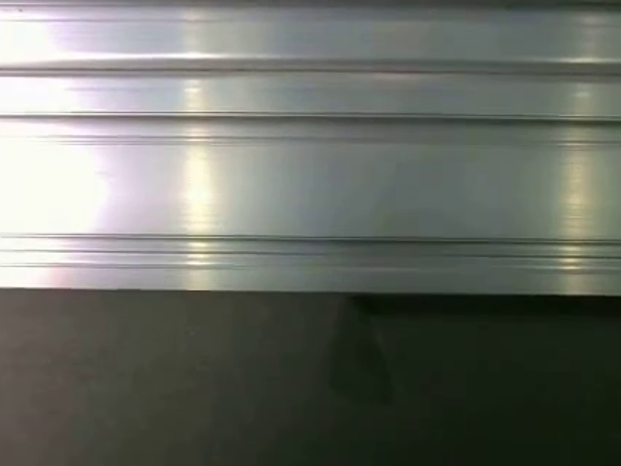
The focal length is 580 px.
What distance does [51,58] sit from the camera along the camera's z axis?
202 millimetres

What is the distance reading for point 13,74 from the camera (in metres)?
0.20

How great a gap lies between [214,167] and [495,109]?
98mm

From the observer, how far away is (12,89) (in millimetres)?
204

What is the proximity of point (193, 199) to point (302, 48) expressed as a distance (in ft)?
0.21

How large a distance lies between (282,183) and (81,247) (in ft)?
0.26

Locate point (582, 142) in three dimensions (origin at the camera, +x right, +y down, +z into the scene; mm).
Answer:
(91, -30, 189)

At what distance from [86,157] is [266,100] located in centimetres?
6.7

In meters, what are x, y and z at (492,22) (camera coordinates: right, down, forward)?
(0.060, -0.069, 0.188)

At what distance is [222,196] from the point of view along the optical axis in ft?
0.68

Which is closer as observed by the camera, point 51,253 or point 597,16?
point 597,16

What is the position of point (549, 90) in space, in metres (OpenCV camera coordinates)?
(0.078, -0.047, 0.186)

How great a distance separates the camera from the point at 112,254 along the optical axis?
0.703ft

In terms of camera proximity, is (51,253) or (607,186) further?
(51,253)

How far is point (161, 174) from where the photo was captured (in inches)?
8.13

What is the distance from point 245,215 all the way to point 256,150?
23mm

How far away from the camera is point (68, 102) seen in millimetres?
203

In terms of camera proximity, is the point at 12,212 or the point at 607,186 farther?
the point at 12,212

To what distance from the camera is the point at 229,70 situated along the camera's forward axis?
19.6 centimetres

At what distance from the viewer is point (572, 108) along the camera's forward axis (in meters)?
0.18

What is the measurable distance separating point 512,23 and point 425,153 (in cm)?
5.0
